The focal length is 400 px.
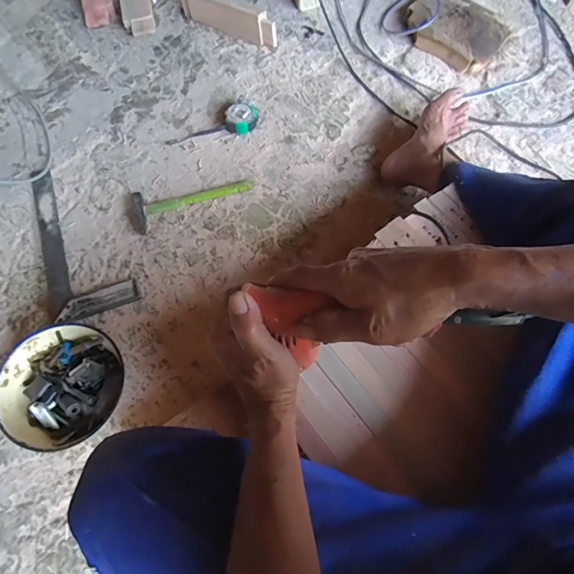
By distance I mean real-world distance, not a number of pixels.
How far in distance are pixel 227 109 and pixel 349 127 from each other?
27.4cm

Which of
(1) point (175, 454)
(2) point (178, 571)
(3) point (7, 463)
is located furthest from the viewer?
(3) point (7, 463)

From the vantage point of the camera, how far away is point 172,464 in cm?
36.2

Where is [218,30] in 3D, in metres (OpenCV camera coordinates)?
(-0.169, -0.632, 0.993)

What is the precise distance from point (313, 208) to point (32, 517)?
2.293ft

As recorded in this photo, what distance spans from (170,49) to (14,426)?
888 mm

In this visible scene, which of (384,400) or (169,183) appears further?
(169,183)

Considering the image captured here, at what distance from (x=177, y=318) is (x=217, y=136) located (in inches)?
16.09

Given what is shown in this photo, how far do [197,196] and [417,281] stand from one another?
626 mm

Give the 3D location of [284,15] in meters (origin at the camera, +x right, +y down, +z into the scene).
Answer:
(-0.006, -0.675, 1.000)

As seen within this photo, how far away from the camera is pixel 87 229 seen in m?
0.795

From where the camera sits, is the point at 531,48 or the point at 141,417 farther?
the point at 531,48

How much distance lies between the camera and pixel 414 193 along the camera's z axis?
806mm

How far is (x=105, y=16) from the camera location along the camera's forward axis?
1.017m

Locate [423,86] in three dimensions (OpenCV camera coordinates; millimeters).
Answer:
(312, -457, 917)

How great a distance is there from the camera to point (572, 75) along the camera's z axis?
921mm

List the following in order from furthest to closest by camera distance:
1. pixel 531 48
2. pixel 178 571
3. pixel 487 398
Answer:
pixel 531 48 → pixel 487 398 → pixel 178 571

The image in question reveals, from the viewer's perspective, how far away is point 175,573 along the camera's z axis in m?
0.319

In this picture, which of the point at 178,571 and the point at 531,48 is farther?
the point at 531,48

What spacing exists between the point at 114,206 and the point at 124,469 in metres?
0.605

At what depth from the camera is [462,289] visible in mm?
264

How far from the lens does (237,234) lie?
78.5 centimetres

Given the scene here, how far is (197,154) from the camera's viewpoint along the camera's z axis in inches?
33.56
